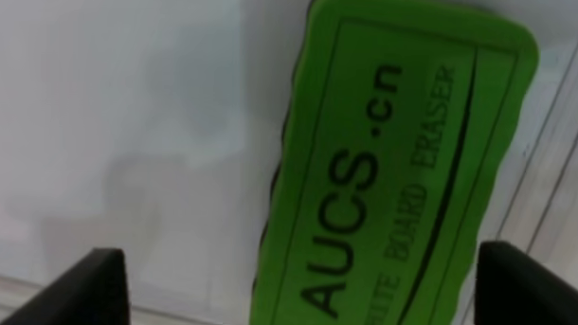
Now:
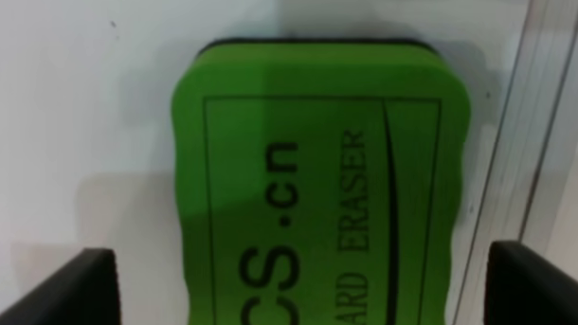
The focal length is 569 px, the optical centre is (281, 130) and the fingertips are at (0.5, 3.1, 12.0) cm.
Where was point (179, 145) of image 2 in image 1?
[309, 54]
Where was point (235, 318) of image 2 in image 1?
[314, 209]
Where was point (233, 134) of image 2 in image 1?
[354, 52]
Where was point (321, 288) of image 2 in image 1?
[389, 194]
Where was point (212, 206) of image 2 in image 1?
[322, 110]
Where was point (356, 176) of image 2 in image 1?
[440, 104]
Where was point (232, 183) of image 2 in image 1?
[342, 92]
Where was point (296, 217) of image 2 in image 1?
[385, 130]
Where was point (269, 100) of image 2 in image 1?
[390, 30]
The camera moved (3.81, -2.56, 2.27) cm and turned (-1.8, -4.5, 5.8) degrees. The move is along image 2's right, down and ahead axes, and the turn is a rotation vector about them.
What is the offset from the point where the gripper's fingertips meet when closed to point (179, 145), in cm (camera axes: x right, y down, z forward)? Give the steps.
Same point in image 1: (309, 54)
Lens distortion: small
With the camera's turn undone = (309, 54) rotated by (1.8, 4.5, -5.8) degrees = (345, 30)
Disparity in x = 345 - 179 = 166 px
Pixels from centre = 345 - 281 = 64 px
Depth = (focal length · move right - pixels from centre · move ahead) / disparity = (569 · 3.81 - 64 · 2.27) / 166 = (2167.89 - 145.28) / 166 = 2022.61 / 166 = 12.2 cm
Right of the camera = (x - centre x) · depth / focal length = (179 - 281) · 12.2 / 569 = -2.2 cm
Down from the camera = (y - centre y) · depth / focal length = (145 - 130) · 12.2 / 569 = 0.3 cm
From the fingertips = (right, down, depth) - fingertips = (-2.2, 0.3, 12.2) - (0.5, 3.1, 12.0) = (-2.7, -2.8, 0.2) cm
Between the fingers? no
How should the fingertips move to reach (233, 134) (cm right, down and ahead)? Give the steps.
Same point in image 1: (354, 52)
Lens distortion: small
With the camera's turn undone = (354, 52) rotated by (1.8, 4.5, -5.8) degrees = (391, 23)
Disparity in x = 391 - 233 = 158 px
Pixels from centre = 391 - 281 = 110 px
Depth = (focal length · move right - pixels from centre · move ahead) / disparity = (569 · 3.81 - 110 · 2.27) / 158 = (2167.89 - 249.7) / 158 = 1918.19 / 158 = 12.1 cm
Right of the camera = (x - centre x) · depth / focal length = (233 - 281) · 12.1 / 569 = -1.0 cm
Down from the camera = (y - centre y) · depth / focal length = (134 - 130) · 12.1 / 569 = 0.1 cm
From the fingertips = (right, down, depth) - fingertips = (-1.0, 0.1, 12.1) - (0.5, 3.1, 12.0) = (-1.5, -3.0, 0.1) cm
Between the fingers? no
